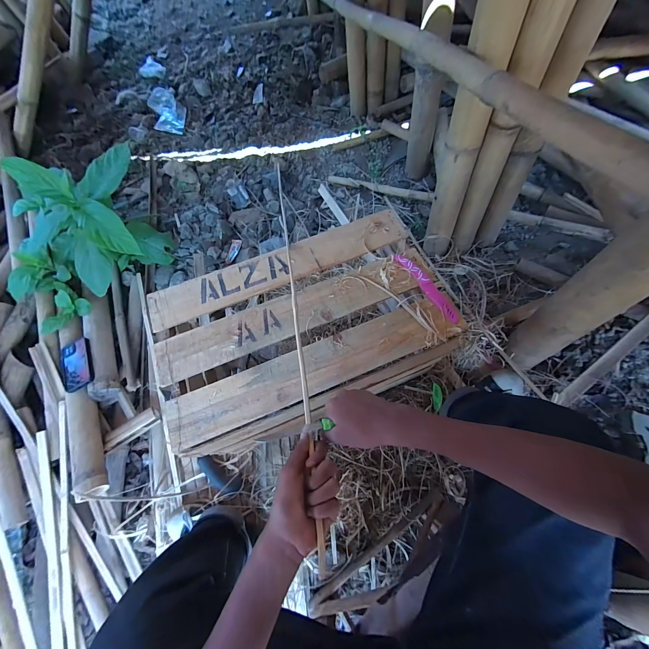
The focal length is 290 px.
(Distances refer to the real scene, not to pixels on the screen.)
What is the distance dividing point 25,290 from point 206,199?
0.745 metres

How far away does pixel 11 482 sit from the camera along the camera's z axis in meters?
0.773

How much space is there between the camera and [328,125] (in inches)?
56.06

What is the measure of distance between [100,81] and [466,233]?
98.06 inches

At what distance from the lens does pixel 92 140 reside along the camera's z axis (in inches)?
61.13

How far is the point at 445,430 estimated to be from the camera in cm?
35.0

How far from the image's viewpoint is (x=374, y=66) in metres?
1.267

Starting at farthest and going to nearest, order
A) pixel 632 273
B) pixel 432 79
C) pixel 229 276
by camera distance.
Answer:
1. pixel 432 79
2. pixel 229 276
3. pixel 632 273

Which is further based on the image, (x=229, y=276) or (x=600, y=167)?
(x=229, y=276)

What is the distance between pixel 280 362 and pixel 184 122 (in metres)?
1.684

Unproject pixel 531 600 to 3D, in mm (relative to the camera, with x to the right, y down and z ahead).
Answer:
(244, 325, 338)

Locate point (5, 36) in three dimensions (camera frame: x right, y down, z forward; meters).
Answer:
(-1.748, -1.576, 1.573)

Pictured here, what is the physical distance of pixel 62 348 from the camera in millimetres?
894

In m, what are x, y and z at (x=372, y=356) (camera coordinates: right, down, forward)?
(0.092, 0.060, 0.548)

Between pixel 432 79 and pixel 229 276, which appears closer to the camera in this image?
pixel 229 276

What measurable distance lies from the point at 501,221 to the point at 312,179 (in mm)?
824

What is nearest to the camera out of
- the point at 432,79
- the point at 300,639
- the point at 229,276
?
the point at 300,639

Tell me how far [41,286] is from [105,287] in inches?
9.89

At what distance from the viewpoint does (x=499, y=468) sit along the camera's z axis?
330 mm

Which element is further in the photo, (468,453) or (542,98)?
(542,98)

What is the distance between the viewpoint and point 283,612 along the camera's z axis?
0.420 m

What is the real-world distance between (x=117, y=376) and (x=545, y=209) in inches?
62.59

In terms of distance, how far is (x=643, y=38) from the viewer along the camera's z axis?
108.0 cm
